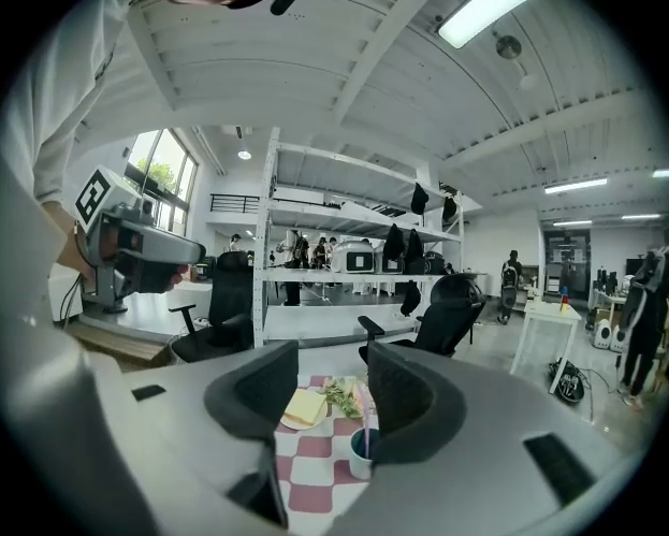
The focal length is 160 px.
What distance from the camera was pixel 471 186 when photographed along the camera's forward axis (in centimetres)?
244.3

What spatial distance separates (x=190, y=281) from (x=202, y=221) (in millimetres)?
2853

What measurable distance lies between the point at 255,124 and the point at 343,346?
268.9cm

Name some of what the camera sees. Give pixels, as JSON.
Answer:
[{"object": "cup", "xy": [361, 453]}, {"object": "upright purple straw", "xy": [366, 421]}]

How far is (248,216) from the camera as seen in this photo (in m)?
6.21

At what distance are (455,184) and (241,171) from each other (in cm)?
782.4

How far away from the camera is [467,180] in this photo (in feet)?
7.73

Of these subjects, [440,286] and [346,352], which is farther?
[346,352]

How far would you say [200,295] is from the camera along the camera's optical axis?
291.0 cm

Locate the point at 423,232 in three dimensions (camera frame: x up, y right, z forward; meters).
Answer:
(0.302, 0.765, 1.268)

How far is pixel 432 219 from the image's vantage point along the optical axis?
194.7 centimetres

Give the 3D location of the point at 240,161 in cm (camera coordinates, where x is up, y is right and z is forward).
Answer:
(450.8, -401.7, 552.7)

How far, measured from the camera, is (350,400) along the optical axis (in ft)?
1.33

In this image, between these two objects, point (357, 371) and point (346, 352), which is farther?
point (346, 352)

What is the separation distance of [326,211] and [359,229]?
0.57 m

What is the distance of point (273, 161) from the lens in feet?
2.83

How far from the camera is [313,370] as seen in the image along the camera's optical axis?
1275 mm

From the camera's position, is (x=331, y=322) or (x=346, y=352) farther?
(x=346, y=352)
